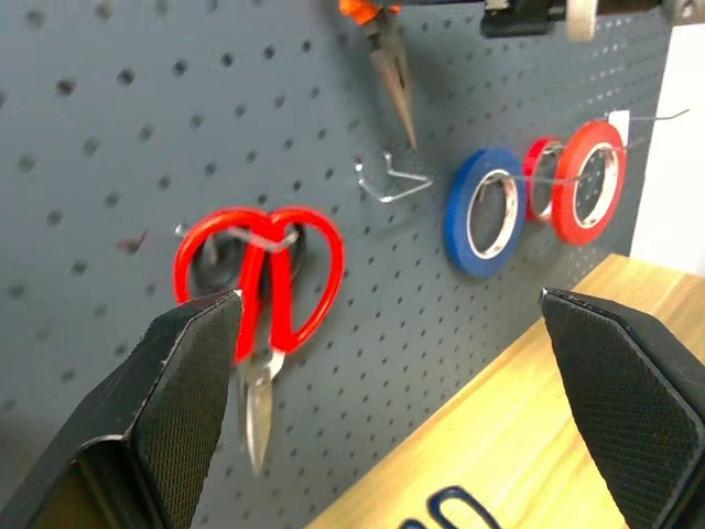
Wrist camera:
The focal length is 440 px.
Prompt: Can you tell how far the spot at pixel (227, 166) is from the camera?
Response: About 229 mm.

Prompt: which is deeper the spot at pixel (478, 360) or the spot at pixel (495, 490)
Response: The spot at pixel (478, 360).

Prompt: How far are the spot at pixel (478, 360) and the spot at pixel (377, 117) from each other?
Response: About 293 mm.

Prompt: I want to know how far the spot at pixel (522, 211) is from the camera.
Response: About 401 mm.

Prompt: depth from camera for the spot at pixel (381, 249)
Response: About 317 mm.

Prompt: how far away is the spot at pixel (409, 403) from the camera in this shot
Response: About 399 mm.

